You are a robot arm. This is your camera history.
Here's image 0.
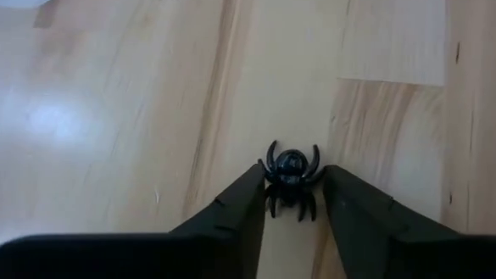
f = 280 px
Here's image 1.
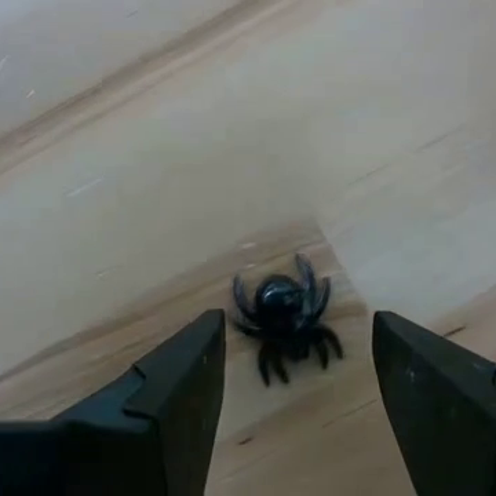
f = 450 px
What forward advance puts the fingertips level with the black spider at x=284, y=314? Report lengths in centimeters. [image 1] About 0.9cm.
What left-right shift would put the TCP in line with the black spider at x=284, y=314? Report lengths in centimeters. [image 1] Left by 0.4cm.
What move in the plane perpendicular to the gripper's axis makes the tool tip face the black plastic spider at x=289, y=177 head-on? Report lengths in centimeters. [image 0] Left by 0.3cm, then down by 0.0cm.
